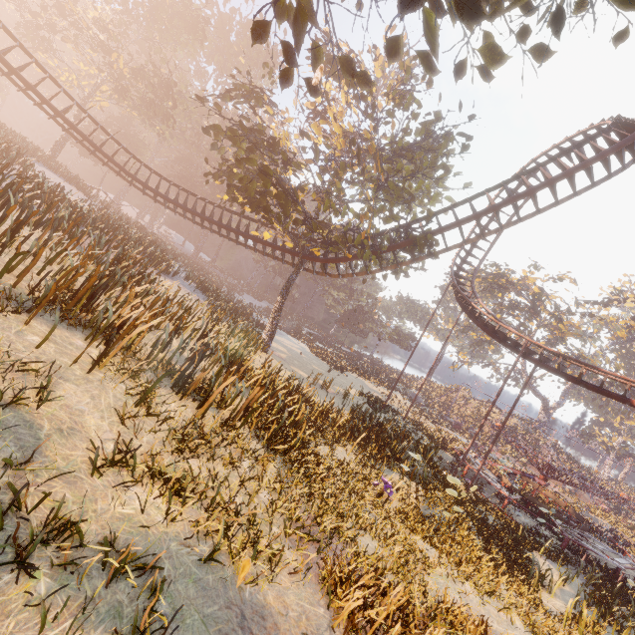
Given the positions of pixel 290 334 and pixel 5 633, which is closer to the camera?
pixel 5 633

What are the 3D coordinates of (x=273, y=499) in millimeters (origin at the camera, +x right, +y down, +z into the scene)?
(-795, 3309, 5778)

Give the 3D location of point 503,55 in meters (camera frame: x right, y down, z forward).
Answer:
(2.44, -3.44, 4.19)

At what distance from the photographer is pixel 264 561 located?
4005 mm

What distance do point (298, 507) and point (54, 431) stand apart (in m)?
4.29

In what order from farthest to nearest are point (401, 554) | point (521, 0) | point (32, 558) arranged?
point (401, 554)
point (521, 0)
point (32, 558)

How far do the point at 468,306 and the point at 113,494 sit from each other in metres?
23.5

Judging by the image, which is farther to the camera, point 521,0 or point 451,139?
point 451,139

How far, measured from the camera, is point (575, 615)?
11462mm

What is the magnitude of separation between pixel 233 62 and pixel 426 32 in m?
66.0

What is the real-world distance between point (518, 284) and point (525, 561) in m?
42.1

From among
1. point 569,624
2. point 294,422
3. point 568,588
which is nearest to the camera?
point 294,422

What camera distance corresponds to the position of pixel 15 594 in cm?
225

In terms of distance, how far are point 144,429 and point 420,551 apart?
7812mm

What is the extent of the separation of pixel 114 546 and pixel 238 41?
68.5 meters

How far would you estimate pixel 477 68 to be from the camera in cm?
524

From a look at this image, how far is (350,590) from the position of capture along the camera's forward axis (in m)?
4.38

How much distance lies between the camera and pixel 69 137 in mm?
36311

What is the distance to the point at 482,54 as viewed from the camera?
417 centimetres

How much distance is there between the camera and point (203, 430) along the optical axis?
20.4 feet

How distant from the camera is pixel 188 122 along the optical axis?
4264 centimetres

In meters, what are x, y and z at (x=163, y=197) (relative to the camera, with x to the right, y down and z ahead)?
(-12.31, -9.57, 25.53)

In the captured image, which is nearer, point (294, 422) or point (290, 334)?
point (294, 422)
